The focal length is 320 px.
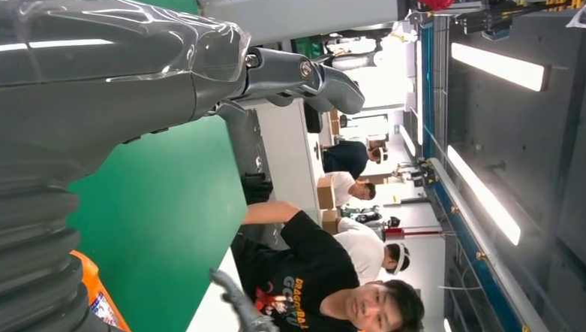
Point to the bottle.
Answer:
(97,300)

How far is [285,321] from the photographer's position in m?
1.14

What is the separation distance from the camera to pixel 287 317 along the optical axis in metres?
1.13

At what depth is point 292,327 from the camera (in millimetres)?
1132

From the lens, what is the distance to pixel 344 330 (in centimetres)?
110.0

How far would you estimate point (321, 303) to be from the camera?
1.12 m

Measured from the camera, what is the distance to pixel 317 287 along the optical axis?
1136 mm
